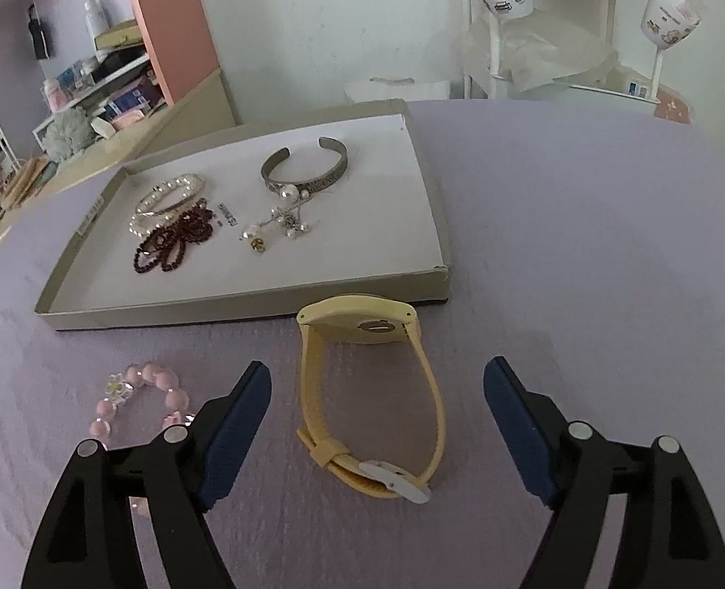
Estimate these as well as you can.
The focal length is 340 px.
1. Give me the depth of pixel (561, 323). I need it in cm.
Somewhere near 14.2 centimetres.
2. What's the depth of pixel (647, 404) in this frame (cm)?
Around 10.9 centimetres.
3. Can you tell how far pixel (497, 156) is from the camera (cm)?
22.5 centimetres or so.
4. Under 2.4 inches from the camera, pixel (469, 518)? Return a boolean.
False
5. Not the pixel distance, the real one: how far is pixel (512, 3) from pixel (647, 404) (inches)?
Around 18.4 inches, point to point.
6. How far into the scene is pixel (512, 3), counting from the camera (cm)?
About 28.3 centimetres.
